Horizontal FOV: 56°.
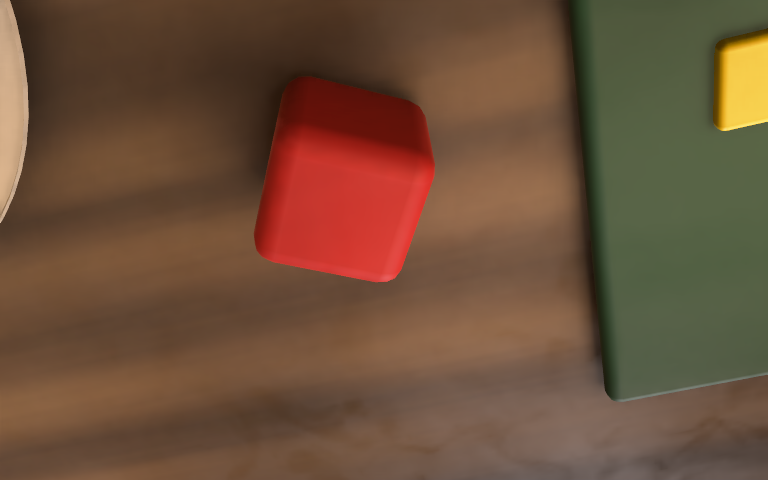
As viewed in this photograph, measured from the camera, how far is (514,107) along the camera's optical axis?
0.632 ft

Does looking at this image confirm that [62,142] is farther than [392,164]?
Yes

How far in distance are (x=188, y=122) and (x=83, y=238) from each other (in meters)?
0.052

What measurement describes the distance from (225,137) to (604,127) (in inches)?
3.97

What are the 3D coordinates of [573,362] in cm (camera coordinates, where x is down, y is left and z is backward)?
(4.2, -6.5, -24.7)

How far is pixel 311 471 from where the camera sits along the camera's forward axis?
10.80 inches

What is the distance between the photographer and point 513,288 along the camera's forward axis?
228 mm

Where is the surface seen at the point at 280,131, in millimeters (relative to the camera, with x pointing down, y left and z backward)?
(-24, 23, -158)

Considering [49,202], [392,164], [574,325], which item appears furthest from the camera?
[574,325]

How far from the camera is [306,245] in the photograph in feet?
0.557

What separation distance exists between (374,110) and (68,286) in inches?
4.56

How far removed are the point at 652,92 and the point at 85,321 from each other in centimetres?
18.2

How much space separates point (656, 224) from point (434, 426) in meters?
0.111

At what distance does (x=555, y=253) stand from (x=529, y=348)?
0.039 meters

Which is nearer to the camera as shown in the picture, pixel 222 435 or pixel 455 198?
pixel 455 198

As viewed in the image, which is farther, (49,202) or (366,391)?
(366,391)

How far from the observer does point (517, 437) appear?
0.877 ft

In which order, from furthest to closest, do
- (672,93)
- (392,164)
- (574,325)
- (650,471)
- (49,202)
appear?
1. (650,471)
2. (574,325)
3. (49,202)
4. (672,93)
5. (392,164)

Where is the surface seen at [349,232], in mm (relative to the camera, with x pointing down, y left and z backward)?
(-2, 8, -168)

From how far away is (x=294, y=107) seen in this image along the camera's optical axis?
0.165 meters

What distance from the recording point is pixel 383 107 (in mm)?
177

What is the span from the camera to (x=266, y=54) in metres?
0.182

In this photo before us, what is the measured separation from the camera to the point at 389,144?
16.1 cm
